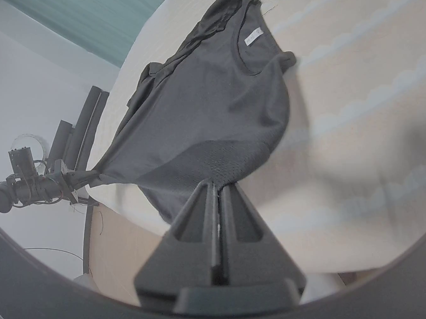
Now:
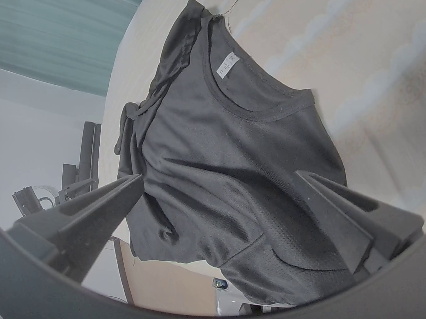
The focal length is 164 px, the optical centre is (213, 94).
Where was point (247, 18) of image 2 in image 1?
[284, 21]
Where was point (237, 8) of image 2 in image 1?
[277, 10]
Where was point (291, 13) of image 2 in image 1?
[322, 26]
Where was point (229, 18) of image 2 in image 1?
[267, 13]
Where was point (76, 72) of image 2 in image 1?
[97, 37]
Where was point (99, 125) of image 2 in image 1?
[105, 92]
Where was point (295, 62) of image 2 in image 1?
[317, 65]
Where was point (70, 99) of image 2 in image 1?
[85, 60]
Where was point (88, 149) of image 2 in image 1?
[89, 113]
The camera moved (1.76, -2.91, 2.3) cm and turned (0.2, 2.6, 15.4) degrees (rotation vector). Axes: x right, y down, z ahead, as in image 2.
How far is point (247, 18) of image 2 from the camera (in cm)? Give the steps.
Same point in image 1: (284, 21)
Lens distortion: too large to triangulate
Estimated depth ≈ 19.7 cm
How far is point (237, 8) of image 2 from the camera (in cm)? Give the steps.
Same point in image 1: (277, 10)
Lens distortion: too large to triangulate
Estimated depth ≈ 21.5 cm
